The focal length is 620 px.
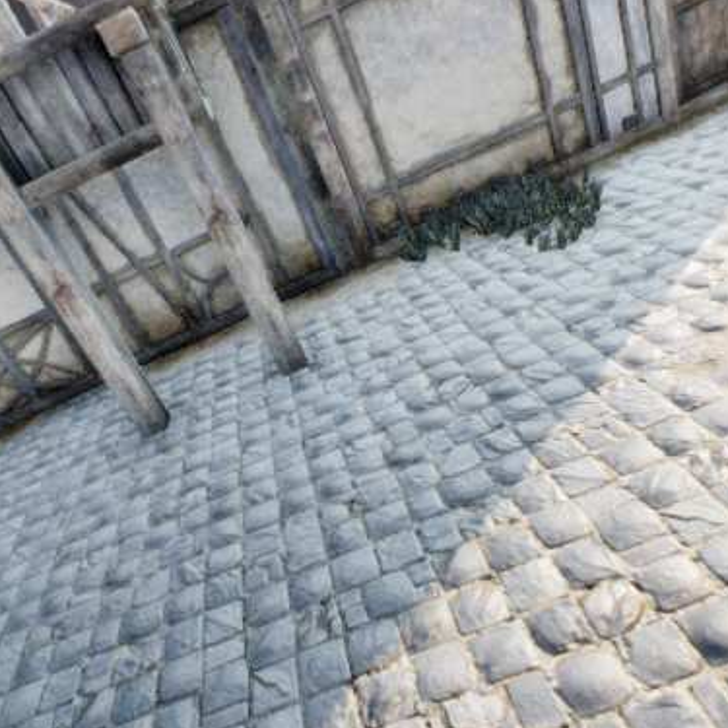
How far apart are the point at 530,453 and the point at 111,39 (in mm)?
3612

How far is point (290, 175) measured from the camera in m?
6.56

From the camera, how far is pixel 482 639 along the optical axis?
2620mm

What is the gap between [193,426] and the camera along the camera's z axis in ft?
17.4

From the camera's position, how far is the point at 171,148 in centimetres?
452

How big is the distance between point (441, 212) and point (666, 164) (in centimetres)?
218

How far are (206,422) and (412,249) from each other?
275 cm

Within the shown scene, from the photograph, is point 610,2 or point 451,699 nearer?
point 451,699

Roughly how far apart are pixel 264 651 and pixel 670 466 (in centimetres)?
214

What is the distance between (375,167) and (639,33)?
9.67ft

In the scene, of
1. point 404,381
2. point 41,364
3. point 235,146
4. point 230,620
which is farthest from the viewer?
point 41,364

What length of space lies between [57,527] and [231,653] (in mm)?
2435

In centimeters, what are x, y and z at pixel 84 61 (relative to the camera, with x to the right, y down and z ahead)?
(-196, -210, 426)

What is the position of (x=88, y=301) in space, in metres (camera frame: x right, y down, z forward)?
(-2.24, -0.50, 4.85)

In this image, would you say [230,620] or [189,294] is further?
[189,294]

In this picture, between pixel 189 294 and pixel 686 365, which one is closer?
pixel 686 365

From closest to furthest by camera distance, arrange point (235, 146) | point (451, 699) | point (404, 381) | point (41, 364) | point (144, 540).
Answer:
1. point (451, 699)
2. point (144, 540)
3. point (404, 381)
4. point (235, 146)
5. point (41, 364)

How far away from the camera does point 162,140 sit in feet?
14.8

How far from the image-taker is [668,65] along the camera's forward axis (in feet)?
22.7

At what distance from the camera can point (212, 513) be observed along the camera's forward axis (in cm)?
407

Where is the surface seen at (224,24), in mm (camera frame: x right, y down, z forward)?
(-1341, -3174, 5886)

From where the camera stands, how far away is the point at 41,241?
4582 millimetres

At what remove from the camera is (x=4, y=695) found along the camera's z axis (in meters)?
3.27
